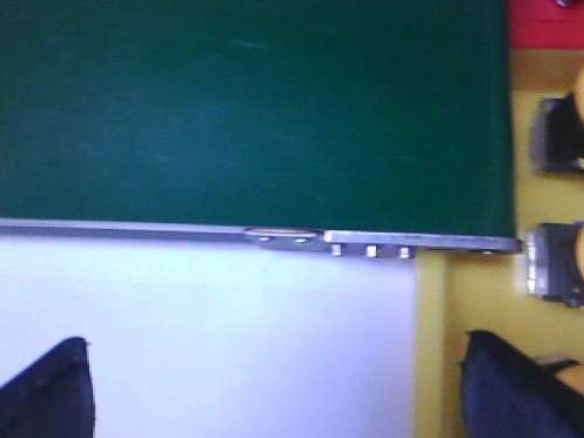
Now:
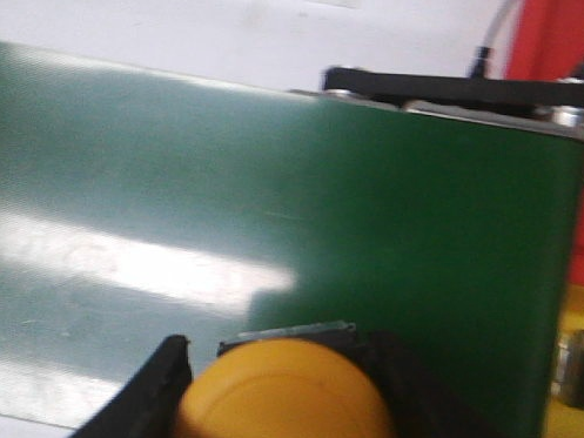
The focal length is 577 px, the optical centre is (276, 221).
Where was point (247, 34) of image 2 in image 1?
out of view
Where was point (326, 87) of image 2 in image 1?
out of view
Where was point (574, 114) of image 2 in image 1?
out of view
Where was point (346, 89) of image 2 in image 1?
out of view
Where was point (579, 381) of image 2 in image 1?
[543, 139]
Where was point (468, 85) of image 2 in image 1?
out of view
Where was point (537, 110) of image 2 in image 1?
out of view
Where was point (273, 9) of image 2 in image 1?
out of view
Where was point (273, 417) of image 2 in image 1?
out of view
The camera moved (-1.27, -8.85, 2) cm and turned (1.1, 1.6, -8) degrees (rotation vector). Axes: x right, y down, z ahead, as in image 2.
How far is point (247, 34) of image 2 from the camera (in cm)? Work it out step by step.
Same point in image 1: out of view, so can't triangulate
Estimated depth ≈ 32.4 cm
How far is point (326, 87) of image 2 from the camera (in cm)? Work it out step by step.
Same point in image 1: out of view, so can't triangulate
Estimated depth ≈ 27.4 cm
